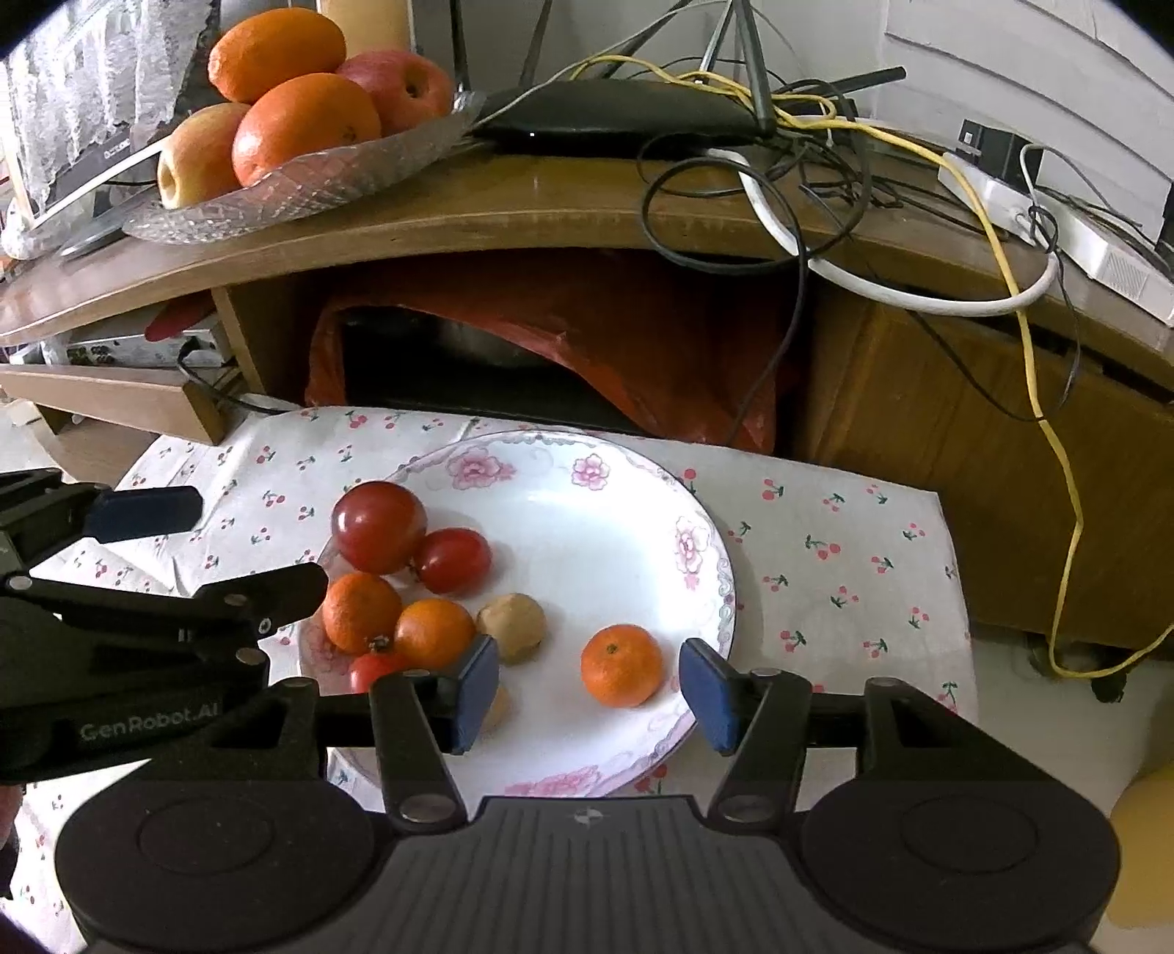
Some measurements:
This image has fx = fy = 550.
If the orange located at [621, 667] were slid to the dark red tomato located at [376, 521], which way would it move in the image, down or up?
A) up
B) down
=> A
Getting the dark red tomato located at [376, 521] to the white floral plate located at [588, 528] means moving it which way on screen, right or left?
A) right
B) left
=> A
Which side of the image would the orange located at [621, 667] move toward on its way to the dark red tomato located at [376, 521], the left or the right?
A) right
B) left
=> B
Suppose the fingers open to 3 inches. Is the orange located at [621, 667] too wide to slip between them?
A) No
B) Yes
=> A
